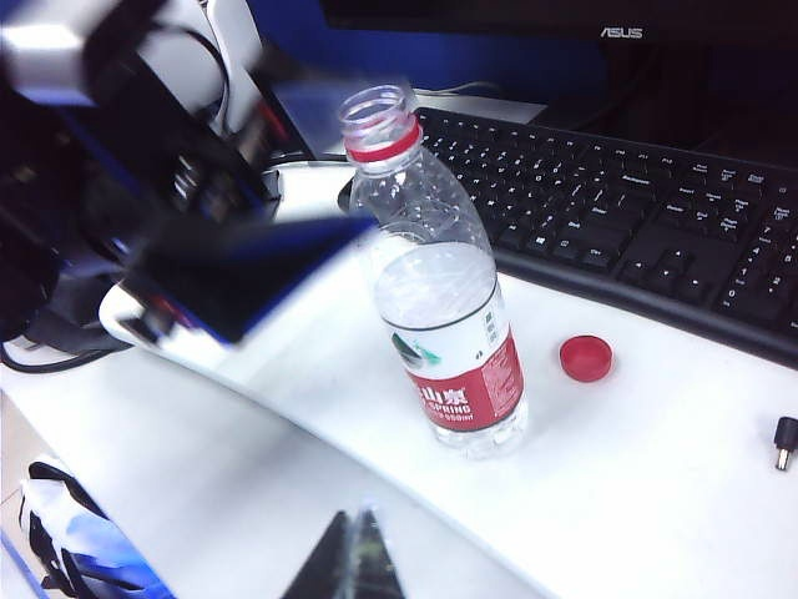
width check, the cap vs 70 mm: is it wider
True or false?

False.

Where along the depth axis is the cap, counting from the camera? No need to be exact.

373 mm.

